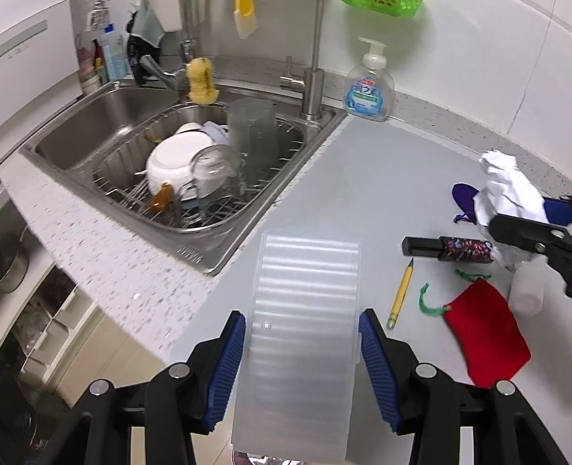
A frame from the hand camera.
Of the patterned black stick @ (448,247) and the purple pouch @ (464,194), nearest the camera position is the patterned black stick.
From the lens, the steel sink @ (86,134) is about 64.6 cm away.
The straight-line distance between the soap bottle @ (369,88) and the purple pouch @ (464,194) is 24.0 cm.
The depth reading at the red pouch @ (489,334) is 20.5 cm.
